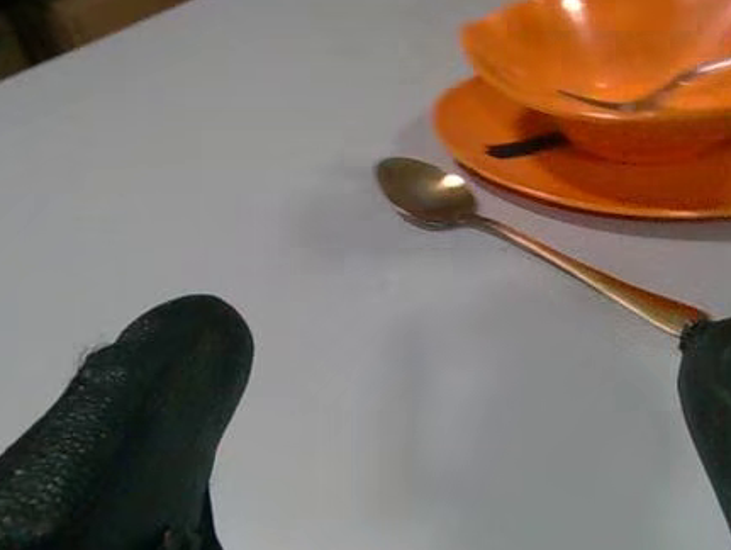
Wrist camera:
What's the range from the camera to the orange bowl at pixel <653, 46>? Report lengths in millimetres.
411
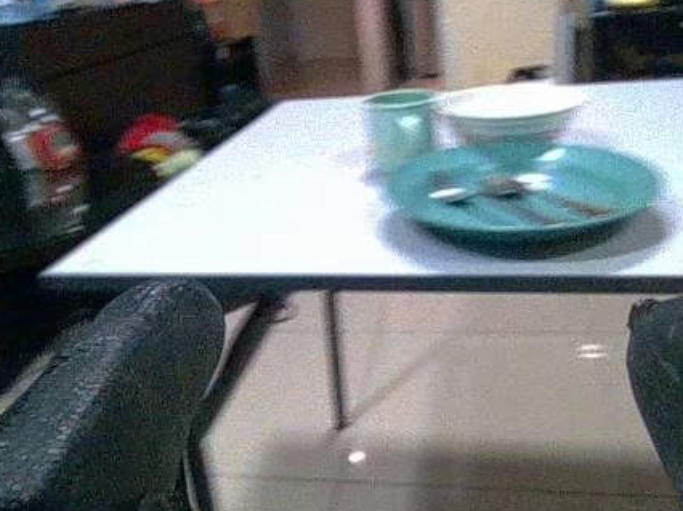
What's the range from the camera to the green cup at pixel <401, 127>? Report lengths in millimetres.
684
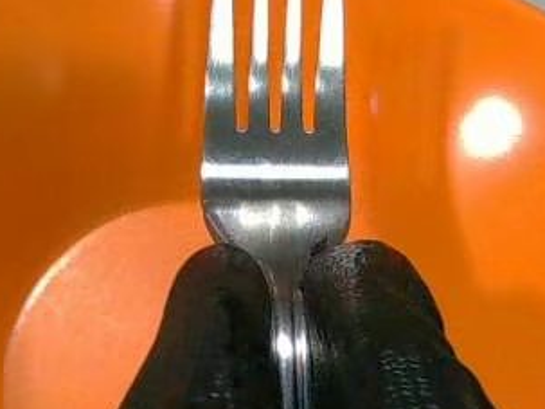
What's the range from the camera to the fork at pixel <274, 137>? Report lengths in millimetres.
118
